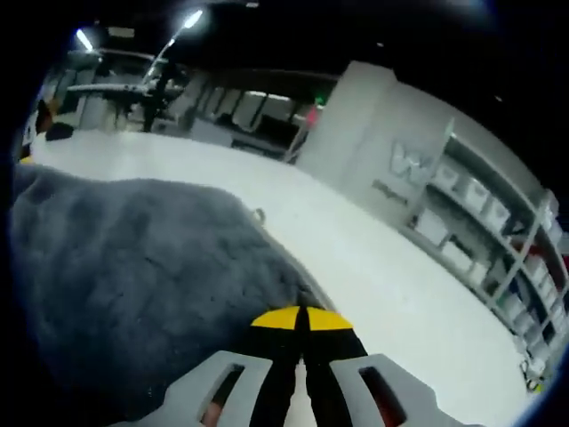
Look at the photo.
(1) Okay, the spot at pixel 352,294 versus the spot at pixel 394,190: which one's closer to the camera?
Solution: spot at pixel 352,294
(2) What's the depth to the spot at pixel 429,194, in meters? Digits only.
Solution: 1.91
(3) which one is more distant the spot at pixel 444,245 or the spot at pixel 290,153
Solution: spot at pixel 290,153
(4) Tell me the distance from the viewpoint to the spot at pixel 247,126. Report lengths in meters. Digits only.
Solution: 3.85
(5) Find the distance between the spot at pixel 444,245 and the spot at pixel 247,126. Report lengths in meters. Digits only.
Solution: 4.30
